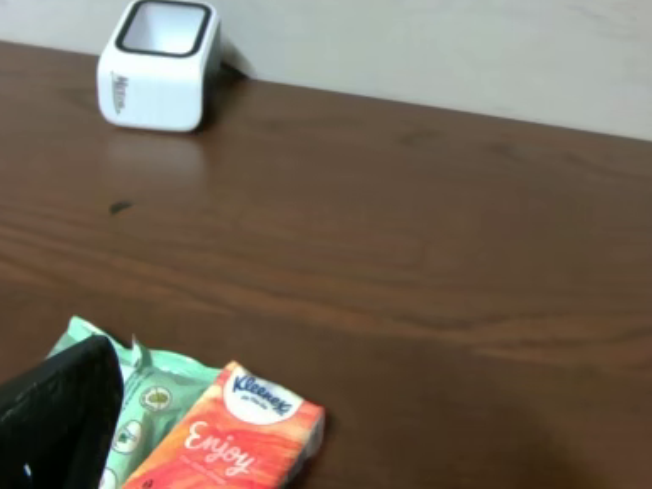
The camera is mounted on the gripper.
The distance between the lens and the small orange tissue packet seen at (244, 439) is 21.5 cm.
In the gripper's camera frame, the direction toward the small orange tissue packet seen at (244, 439) is down.
With respect to the fingers, the small orange tissue packet seen at (244, 439) is located on the left.
The pale teal foil packet seen at (165, 378) sits 18.1 cm from the gripper's fingertips.
